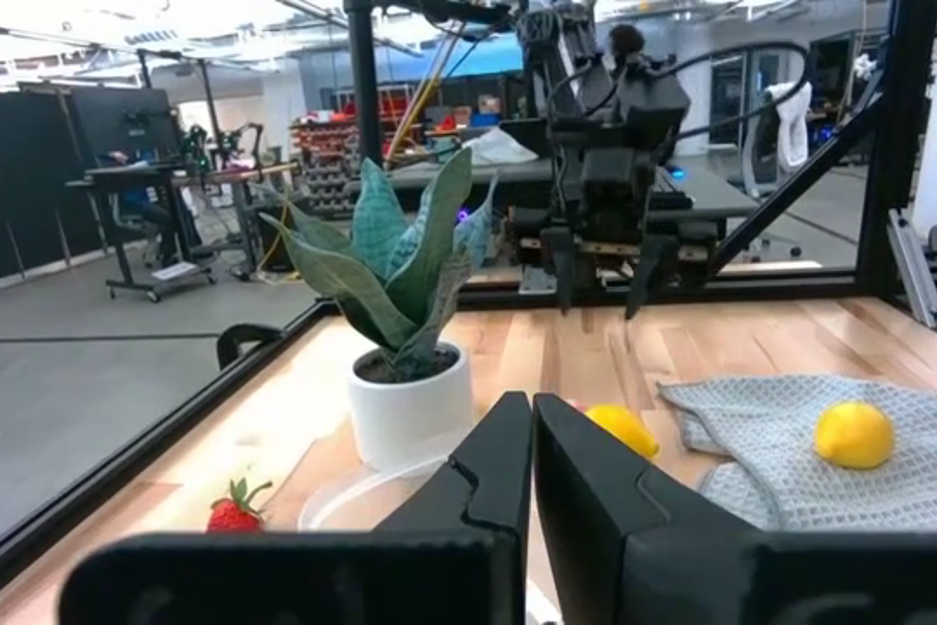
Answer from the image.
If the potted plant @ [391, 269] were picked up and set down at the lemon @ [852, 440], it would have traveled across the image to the right.
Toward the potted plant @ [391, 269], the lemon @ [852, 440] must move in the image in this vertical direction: up.
